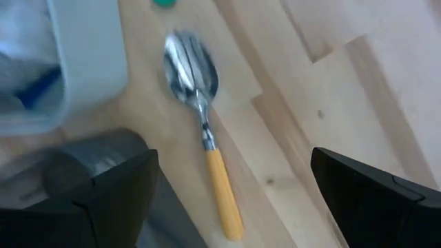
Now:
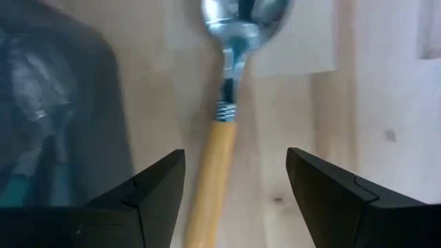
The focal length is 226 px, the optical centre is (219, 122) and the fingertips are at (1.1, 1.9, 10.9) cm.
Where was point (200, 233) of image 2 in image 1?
[232, 222]
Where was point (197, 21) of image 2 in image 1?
[174, 99]
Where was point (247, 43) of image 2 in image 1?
[204, 101]
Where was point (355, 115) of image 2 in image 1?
[291, 112]
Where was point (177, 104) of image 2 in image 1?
[184, 150]
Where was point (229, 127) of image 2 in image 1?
[216, 152]
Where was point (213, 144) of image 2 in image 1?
[212, 165]
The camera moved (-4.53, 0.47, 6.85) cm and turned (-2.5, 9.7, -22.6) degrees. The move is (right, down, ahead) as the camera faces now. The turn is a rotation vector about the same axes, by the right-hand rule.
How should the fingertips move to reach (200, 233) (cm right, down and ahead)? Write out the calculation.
In image 1: (232, 222)
Lens distortion: small
Corrected for the turn = (232, 222) rotated by (2.5, -9.7, 22.6) degrees = (157, 202)
Shift in x = 157 − 200 = -43 px
Pixels from centre = 157 − 219 = -62 px
Depth = (focal length × move right − pixels from centre × move ahead) / shift = (226 × (-4.53) − (-62) × 6.85) / (-43) = (-1023.78 − (-424.7)) / (-43) = -599.08 / (-43) = 13.9 cm
Right of the camera = (x − centre x) × depth / focal length = (200 − 219) × 13.9 / 226 = -1.2 cm
Down from the camera = (y − centre y) × depth / focal length = (233 − 122) × 13.9 / 226 = 6.8 cm
Offset = (right, down, depth) − fingertips = (-1.2, 6.8, 13.9) − (1.1, 1.9, 10.9) = (-2.3, 4.9, 3.0) cm
Between the fingers? no
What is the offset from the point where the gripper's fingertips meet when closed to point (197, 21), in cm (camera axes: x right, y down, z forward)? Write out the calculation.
In image 1: (174, 99)
Lens distortion: small
Corrected for the turn = (174, 99) rotated by (2.5, -9.7, 22.6) degrees = (148, 64)
Shift in x = 148 − 197 = -49 px
Pixels from centre = 148 − 219 = -71 px
Depth = (focal length × move right − pixels from centre × move ahead) / shift = (226 × (-4.53) − (-71) × 6.85) / (-49) = (-1023.78 − (-486.35)) / (-49) = -537.43 / (-49) = 11.0 cm
Right of the camera = (x − centre x) × depth / focal length = (197 − 219) × 11.0 / 226 = -1.1 cm
Down from the camera = (y − centre y) × depth / focal length = (21 − 122) × 11.0 / 226 = -4.9 cm
Offset = (right, down, depth) − fingertips = (-1.1, -4.9, 11.0) − (1.1, 1.9, 10.9) = (-2.2, -6.8, 0.1) cm
Between the fingers? no
